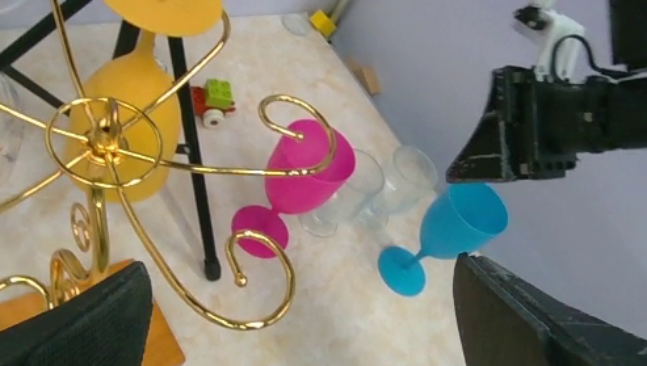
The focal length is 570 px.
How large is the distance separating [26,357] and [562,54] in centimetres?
50.1

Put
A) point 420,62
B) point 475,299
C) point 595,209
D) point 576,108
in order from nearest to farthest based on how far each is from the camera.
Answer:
point 475,299 < point 576,108 < point 595,209 < point 420,62

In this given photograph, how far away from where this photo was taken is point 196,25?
328mm

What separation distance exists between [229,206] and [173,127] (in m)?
0.295

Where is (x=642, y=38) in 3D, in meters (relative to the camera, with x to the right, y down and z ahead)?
(0.232, -0.105, 0.419)

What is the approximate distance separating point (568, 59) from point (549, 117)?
0.059 m

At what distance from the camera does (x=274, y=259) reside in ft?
2.253

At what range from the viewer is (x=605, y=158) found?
774mm

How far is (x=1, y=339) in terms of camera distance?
0.296ft

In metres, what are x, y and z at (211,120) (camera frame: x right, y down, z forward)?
(-0.148, -0.083, 0.748)

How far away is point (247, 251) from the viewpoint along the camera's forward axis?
67.5cm

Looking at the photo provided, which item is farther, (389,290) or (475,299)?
(389,290)

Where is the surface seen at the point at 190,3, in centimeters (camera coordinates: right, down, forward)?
(-7.9, -10.7, 33.7)

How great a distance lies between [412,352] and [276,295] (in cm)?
19.0

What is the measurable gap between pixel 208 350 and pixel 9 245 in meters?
0.223

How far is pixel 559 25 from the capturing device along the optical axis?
0.486m

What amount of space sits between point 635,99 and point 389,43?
23.97 inches

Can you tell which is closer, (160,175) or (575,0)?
(160,175)

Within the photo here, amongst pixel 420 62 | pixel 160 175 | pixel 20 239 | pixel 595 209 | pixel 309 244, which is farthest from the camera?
pixel 420 62

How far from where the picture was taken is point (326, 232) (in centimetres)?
74.5

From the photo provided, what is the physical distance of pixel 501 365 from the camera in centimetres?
11.3

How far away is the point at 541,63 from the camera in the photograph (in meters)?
0.494

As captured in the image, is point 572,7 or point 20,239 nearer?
point 20,239
